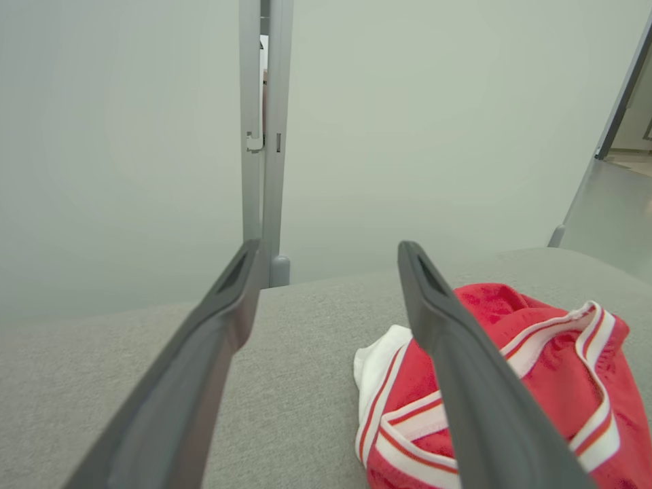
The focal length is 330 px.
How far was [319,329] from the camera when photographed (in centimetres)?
34.4

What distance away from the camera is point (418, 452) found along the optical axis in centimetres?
18.9

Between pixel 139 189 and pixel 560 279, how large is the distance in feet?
2.26

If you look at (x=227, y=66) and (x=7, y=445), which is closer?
(x=7, y=445)

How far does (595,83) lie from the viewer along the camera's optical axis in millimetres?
840

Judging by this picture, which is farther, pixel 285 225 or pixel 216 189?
pixel 285 225

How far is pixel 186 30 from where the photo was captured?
0.47 metres

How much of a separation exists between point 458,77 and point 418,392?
0.67m

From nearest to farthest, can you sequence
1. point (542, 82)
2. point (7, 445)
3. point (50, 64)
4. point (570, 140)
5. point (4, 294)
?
point (7, 445), point (50, 64), point (4, 294), point (542, 82), point (570, 140)

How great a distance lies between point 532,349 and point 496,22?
0.71m

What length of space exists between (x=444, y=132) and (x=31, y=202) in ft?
2.54

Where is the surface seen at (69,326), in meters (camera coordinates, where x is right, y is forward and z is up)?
(-0.262, 0.329, -0.084)

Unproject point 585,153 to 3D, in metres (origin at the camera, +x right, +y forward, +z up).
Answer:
(0.762, 0.951, 0.268)

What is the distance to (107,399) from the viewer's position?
249mm

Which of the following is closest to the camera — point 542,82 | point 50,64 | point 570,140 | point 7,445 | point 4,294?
point 7,445

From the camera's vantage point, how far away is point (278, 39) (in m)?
0.52

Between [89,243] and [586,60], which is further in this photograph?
[586,60]

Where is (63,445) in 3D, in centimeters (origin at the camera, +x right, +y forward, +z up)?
(-17.8, 21.5, -13.7)

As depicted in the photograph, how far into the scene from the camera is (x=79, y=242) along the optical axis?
0.54 metres

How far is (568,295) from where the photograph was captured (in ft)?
1.51

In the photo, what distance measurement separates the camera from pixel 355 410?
0.26 metres

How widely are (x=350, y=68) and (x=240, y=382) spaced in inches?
21.29

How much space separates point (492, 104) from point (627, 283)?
45.0 centimetres
